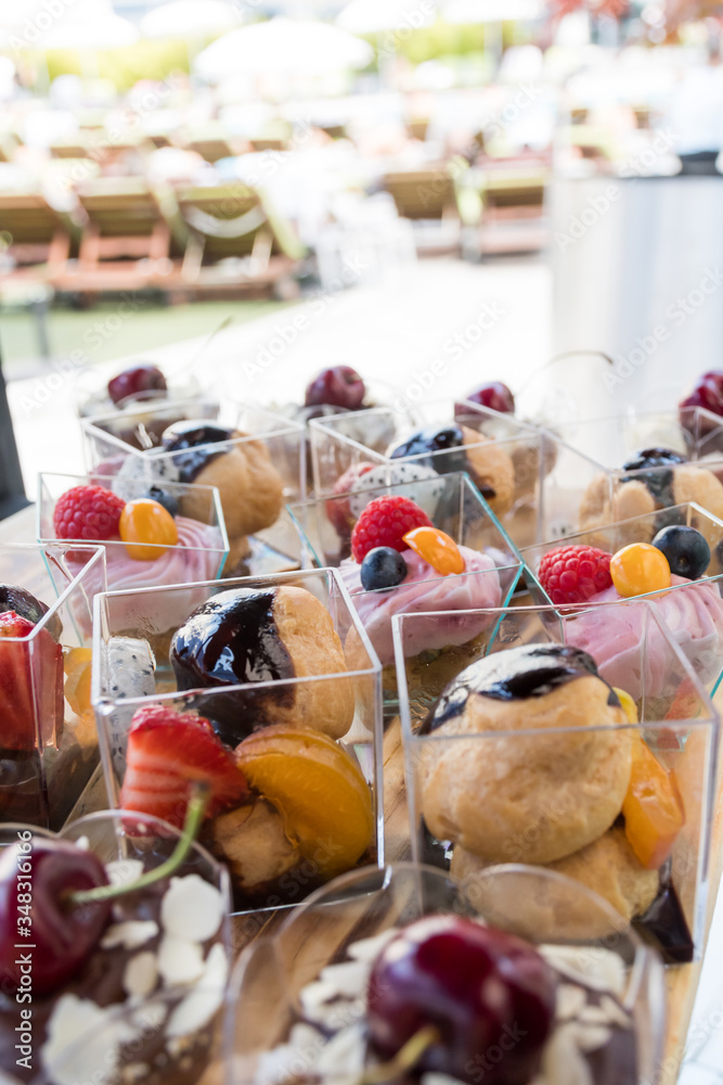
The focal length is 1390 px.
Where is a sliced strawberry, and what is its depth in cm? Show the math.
Location: (177, 765)
Edge pixels: (128, 742), (245, 796)
Span in pixels = √((245 − 128)² + (796 − 742)²) = 129 px
Real span ≈ 2.5 cm
Depth = focal length × real span ÷ span in pixels = 1390 × 2.5 ÷ 129 = 26.9 cm
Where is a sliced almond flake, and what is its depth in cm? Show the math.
Location: (202, 996)
Edge pixels: (179, 1035), (224, 949)
Span in pixels = √((224 − 179)² + (1035 − 949)²) = 97 px
Real span ≈ 1.6 cm
Depth = focal length × real span ÷ span in pixels = 1390 × 1.6 ÷ 97 = 22.9 cm
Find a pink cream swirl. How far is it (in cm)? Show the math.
Location: (426, 598)
Edge pixels: (359, 613), (500, 591)
Span in pixels = √((500 − 359)² + (613 − 591)²) = 143 px
Real span ≈ 3.5 cm
Depth = focal length × real span ÷ span in pixels = 1390 × 3.5 ÷ 143 = 34.0 cm
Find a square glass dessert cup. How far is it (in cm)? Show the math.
Location: (252, 723)
Edge pixels: (157, 589), (352, 866)
Span in pixels = √((352 − 157)² + (866 − 589)²) = 339 px
Real span ≈ 7.0 cm
Depth = focal length × real span ÷ span in pixels = 1390 × 7.0 ÷ 339 = 28.7 cm
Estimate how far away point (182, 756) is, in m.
0.269
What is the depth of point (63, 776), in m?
0.316
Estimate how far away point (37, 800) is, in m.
0.309
